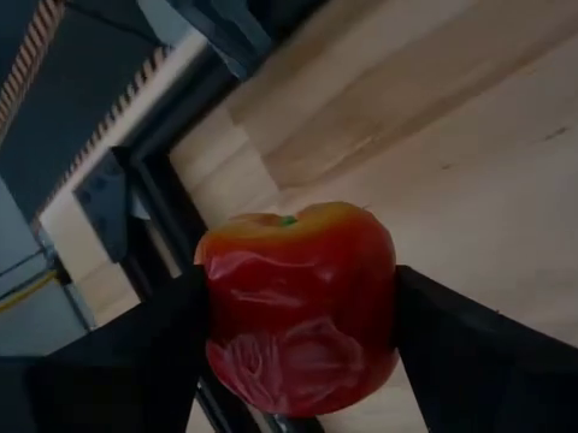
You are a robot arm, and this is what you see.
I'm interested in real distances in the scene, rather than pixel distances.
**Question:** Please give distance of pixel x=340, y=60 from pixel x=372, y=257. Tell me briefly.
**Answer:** Approximately 105 millimeters.

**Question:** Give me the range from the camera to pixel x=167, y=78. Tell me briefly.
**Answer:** Maybe 192 millimeters.

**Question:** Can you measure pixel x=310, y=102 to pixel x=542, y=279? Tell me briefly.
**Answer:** Just about 119 millimeters.

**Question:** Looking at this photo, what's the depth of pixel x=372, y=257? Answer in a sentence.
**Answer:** The camera is 94 millimeters from pixel x=372, y=257.

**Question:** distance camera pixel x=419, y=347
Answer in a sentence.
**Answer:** It's about 88 millimeters away.

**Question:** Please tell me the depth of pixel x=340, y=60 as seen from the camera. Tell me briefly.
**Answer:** Approximately 166 millimeters.

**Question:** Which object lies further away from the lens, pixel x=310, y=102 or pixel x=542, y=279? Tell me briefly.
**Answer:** Probably pixel x=310, y=102.

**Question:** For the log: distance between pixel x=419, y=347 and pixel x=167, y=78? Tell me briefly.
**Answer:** Estimated: 169 millimeters.

